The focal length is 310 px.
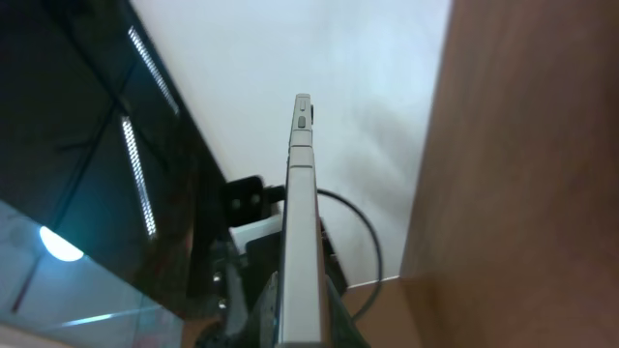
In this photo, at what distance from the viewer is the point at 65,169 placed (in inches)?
28.47

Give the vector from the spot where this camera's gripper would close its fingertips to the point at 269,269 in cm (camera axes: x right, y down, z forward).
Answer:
(-3.1, 4.5, 16.7)

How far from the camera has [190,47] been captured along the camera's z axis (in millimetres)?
395

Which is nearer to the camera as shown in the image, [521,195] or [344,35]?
[521,195]

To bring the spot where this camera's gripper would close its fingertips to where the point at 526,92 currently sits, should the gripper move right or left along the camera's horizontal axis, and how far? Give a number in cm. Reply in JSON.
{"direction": "right", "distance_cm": 21.1}

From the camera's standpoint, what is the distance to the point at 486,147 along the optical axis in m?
0.384

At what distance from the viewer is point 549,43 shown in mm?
260

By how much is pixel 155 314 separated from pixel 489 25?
3.449ft

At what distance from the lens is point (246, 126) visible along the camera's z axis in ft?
1.642

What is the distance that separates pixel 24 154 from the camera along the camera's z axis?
2.120 feet

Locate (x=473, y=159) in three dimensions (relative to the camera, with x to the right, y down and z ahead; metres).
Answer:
(0.224, -0.018, 0.419)

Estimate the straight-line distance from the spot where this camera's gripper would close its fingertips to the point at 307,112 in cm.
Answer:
7.9

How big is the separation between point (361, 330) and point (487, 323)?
57.2 cm

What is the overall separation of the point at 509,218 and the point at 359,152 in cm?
27.2

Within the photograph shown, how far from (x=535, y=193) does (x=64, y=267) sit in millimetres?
961

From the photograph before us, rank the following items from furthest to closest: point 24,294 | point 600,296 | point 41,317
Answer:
point 41,317, point 24,294, point 600,296

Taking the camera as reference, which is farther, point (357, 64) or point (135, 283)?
point (135, 283)

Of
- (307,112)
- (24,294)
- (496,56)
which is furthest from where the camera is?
(24,294)

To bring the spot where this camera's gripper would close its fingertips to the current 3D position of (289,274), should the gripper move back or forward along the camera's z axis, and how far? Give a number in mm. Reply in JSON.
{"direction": "back", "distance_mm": 27}

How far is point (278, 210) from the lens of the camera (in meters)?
0.303

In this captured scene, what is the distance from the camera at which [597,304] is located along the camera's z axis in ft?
0.864

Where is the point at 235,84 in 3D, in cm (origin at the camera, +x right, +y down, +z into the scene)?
(-10.1, -12.5, 44.3)

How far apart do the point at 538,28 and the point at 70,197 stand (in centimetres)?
90.4

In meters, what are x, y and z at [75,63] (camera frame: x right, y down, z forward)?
(-0.480, -0.228, 0.646)

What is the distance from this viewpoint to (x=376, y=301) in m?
1.013

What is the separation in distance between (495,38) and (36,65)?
0.788 m

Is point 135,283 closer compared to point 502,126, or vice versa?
point 502,126
